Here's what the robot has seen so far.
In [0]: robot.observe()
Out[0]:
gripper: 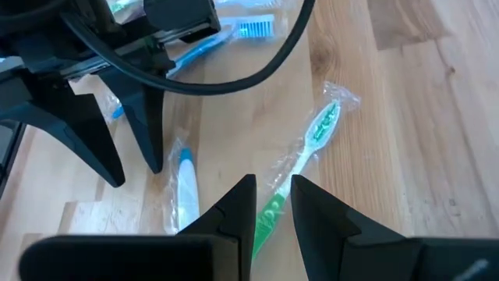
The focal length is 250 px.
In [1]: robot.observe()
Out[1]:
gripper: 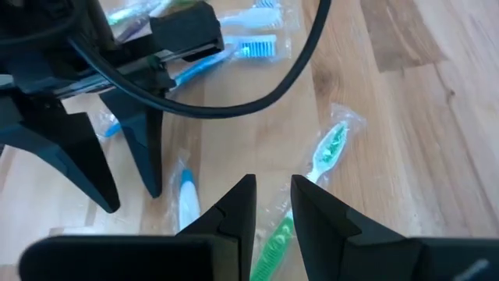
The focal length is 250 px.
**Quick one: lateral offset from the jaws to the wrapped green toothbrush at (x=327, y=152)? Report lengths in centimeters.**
3.6 right

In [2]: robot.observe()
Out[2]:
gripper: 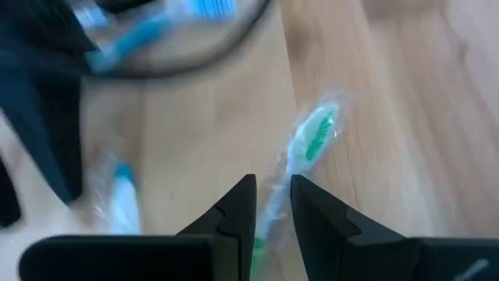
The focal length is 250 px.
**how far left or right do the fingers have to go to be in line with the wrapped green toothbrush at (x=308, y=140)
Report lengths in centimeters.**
1.7 right

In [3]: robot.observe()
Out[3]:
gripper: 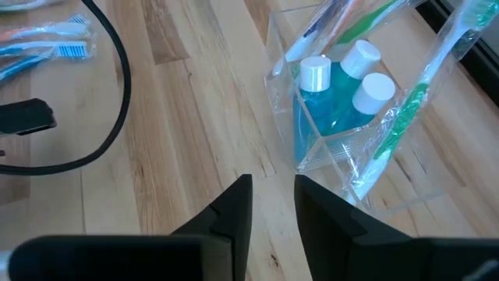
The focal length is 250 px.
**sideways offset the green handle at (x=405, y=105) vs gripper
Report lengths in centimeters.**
9.2 right

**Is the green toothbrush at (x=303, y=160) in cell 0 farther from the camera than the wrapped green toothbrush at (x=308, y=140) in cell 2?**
yes

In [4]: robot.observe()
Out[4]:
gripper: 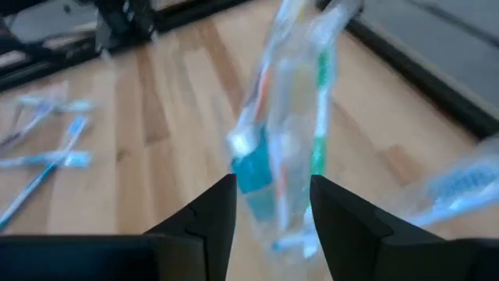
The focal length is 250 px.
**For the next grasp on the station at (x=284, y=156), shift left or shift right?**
right

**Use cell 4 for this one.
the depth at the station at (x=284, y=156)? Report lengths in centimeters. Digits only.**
18.9

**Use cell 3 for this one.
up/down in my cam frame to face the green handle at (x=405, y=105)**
up

